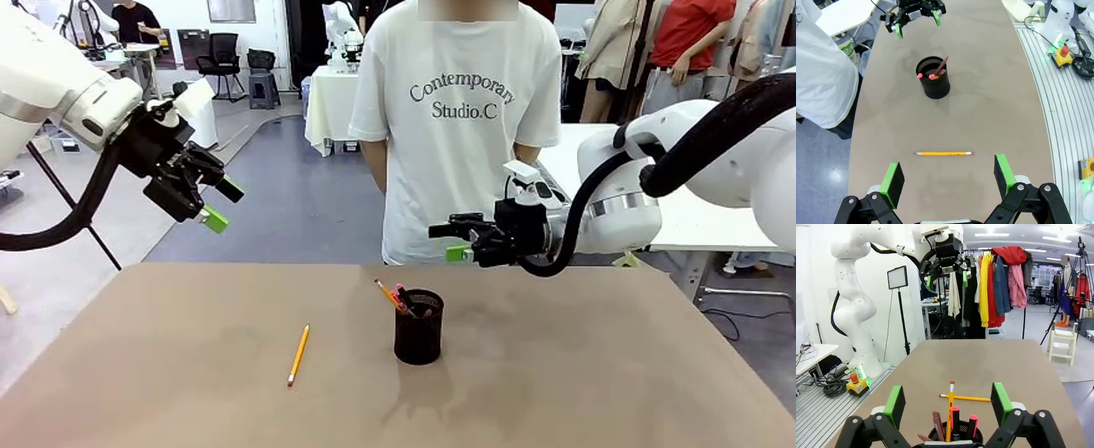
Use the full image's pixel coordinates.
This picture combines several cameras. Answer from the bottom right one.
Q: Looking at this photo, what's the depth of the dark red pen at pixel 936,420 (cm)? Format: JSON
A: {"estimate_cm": 24.3}
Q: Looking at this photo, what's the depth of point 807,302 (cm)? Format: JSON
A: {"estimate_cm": 188.8}
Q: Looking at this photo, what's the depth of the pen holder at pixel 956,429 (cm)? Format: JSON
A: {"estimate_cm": 24.6}
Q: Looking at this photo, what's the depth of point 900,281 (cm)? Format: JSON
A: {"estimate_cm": 98.6}
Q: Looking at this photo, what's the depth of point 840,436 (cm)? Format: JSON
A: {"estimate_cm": 7.4}
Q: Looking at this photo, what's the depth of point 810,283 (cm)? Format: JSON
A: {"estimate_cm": 189.9}
